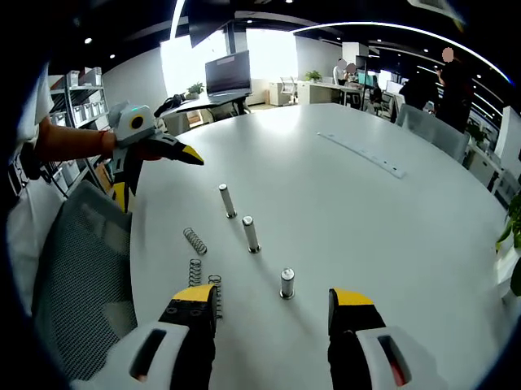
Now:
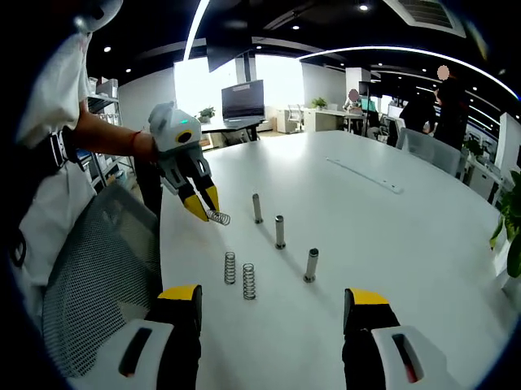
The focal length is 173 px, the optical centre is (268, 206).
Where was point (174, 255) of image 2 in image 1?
[144, 260]
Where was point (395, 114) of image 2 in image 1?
[394, 90]
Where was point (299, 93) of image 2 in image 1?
[293, 66]
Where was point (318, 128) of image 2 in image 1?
[312, 101]
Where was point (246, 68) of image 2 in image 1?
[230, 41]
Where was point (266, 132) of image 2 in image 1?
[258, 105]
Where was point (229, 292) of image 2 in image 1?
hidden
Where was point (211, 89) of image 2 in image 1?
[200, 65]
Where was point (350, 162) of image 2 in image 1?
[346, 138]
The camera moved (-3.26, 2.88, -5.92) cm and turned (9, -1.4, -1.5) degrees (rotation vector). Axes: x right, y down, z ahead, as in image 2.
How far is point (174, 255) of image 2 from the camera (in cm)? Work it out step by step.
Match in image 1: (144, 260)
Lens distortion: too large to triangulate
Estimated depth ≈ 26.6 cm
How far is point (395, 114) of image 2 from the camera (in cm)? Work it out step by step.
Match in image 1: (394, 90)
Lens distortion: too large to triangulate
Estimated depth ≈ 196.2 cm
